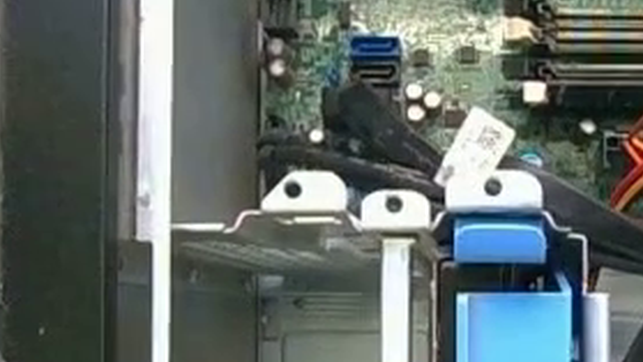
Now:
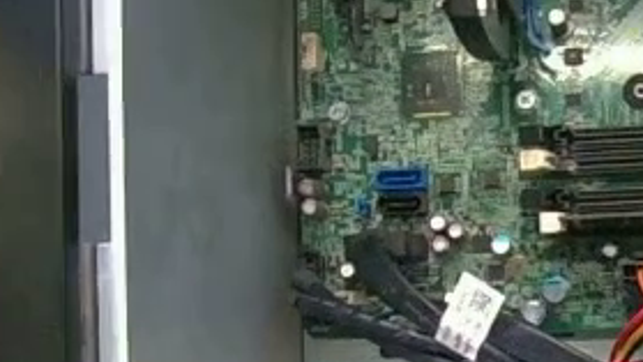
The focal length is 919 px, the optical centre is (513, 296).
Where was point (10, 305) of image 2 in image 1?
[43, 36]
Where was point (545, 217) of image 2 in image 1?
[527, 87]
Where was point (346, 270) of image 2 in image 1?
[316, 136]
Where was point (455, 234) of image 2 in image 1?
[431, 103]
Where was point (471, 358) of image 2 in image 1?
hidden
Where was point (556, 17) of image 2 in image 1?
out of view
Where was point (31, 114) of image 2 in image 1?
out of view
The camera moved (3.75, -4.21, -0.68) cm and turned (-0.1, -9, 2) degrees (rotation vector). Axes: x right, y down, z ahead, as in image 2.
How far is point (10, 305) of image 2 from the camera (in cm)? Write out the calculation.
Same point in image 1: (43, 36)
Lens distortion: small
Without the rotation = (43, 36) rotated by (0.1, 9, -2) degrees = (205, 64)
Parallax in y = 64 - 305 = -241 px
Pixels from centre = 64 - 296 = -232 px
Depth = (focal length × move down - pixels from centre × move ahead) / parallax = (919 × (-4.21) - (-232) × (-0.68)) / (-241) = (-3868.99 - 157.76) / (-241) = -4026.75 / (-241) = 16.7 cm
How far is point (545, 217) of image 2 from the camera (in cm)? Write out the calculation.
Same point in image 1: (527, 87)
Lens distortion: small
Without the rotation = (527, 87) rotated by (0.1, 9, -2) degrees = (665, 79)
Parallax in y = 79 - 217 = -138 px
Pixels from centre = 79 - 296 = -217 px
Depth = (focal length × move down - pixels from centre × move ahead) / parallax = (919 × (-4.21) - (-217) × (-0.68)) / (-138) = (-3868.99 - 147.56) / (-138) = -4016.55 / (-138) = 29.1 cm
